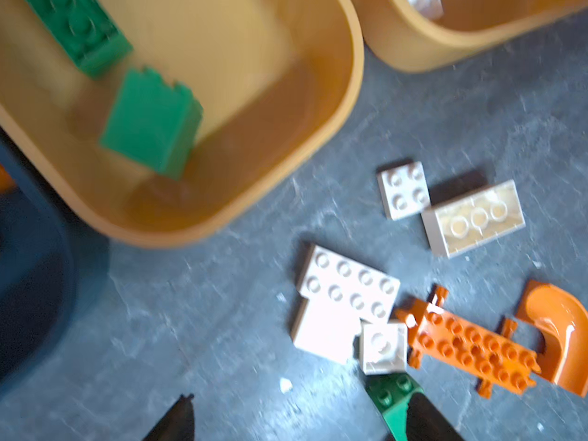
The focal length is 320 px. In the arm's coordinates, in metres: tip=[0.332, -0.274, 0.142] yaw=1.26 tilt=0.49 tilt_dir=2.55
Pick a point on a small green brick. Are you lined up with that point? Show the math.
Small green brick: at (156, 114)
Where the gripper would land: (274, 307)
Offset right in the picture ≈ -0.061 m
Offset up in the picture ≈ 0.104 m
Picture right, in the arm's axes = (cos(yaw), sin(yaw)) = (cos(1.26), sin(1.26)) = (0.306, 0.952)
Picture up, in the arm's axes = (-sin(yaw), cos(yaw)) = (-0.952, 0.306)
Move = offset right × picture right + offset up × picture up = -0.061 × (0.306, 0.952) + 0.104 × (-0.952, 0.306) = (-0.118, -0.026) m
Goal = tip + move = (0.332, -0.274) + (-0.118, -0.026) = (0.214, -0.300) m
Distance to move = √((-0.118)² + (-0.026)²) = 0.121 m
Lined up (within 0.02 m)? 0.121 ≥ 0.02, so no
